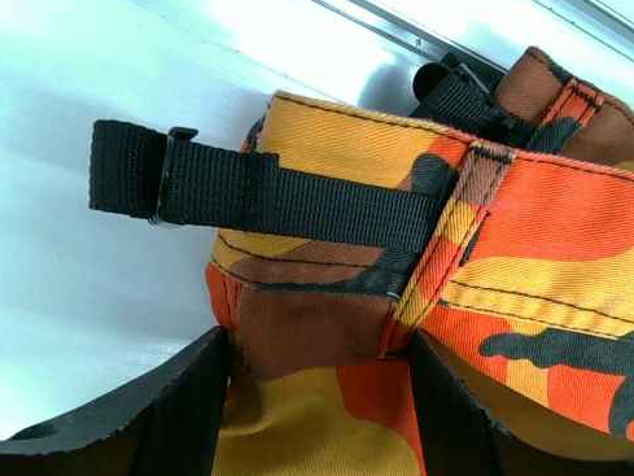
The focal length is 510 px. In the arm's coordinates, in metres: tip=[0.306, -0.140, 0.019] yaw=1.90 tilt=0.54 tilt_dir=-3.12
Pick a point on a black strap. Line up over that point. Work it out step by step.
Black strap: at (222, 188)
Where the gripper would land: (316, 343)
Error right in the picture ~ -0.023 m
Error up in the picture ~ 0.049 m
Picture right, in the arm's axes = (cos(yaw), sin(yaw)) = (cos(1.90), sin(1.90)) = (-0.323, 0.946)
Picture up, in the arm's axes = (-sin(yaw), cos(yaw)) = (-0.946, -0.323)
Move = error right * picture right + error up * picture up = -0.023 * (-0.323, 0.946) + 0.049 * (-0.946, -0.323) = (-0.039, -0.038) m
Target = tip + move = (0.306, -0.140) + (-0.039, -0.038) = (0.267, -0.178) m
Length of the move = sqrt((-0.039)**2 + (-0.038)**2) = 0.054 m
Lined up already (within 0.02 m)? 0.054 >= 0.02, so no
